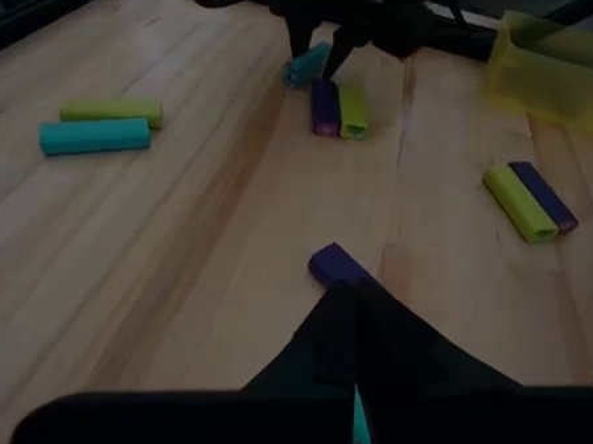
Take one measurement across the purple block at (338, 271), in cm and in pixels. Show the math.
Actual size ~ 2.6 cm
Edge pixels: (324, 286), (353, 257)
Size in the image = sqrt((353 - 324)**2 + (286 - 257)**2) = 41 px
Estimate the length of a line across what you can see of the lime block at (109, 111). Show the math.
Actual size ~ 7.6 cm
Edge pixels: (60, 110), (161, 114)
Size in the image = sqrt((161 - 60)**2 + (114 - 110)**2) = 101 px
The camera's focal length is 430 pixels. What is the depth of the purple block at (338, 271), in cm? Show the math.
Depth = focal length * actual size / size in the image = 430 * 2.6 / 41 = 27.3 cm
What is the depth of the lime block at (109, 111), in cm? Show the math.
Depth = focal length * actual size / size in the image = 430 * 7.6 / 101 = 32.4 cm
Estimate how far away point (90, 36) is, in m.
0.441
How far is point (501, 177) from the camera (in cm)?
36.1
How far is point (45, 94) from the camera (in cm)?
36.1
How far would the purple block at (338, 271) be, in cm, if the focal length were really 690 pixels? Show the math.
Depth = focal length * actual size / size in the image = 690 * 2.6 / 41 = 43.8 cm
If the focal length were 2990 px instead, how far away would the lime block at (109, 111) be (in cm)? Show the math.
Depth = focal length * actual size / size in the image = 2990 * 7.6 / 101 = 225.0 cm
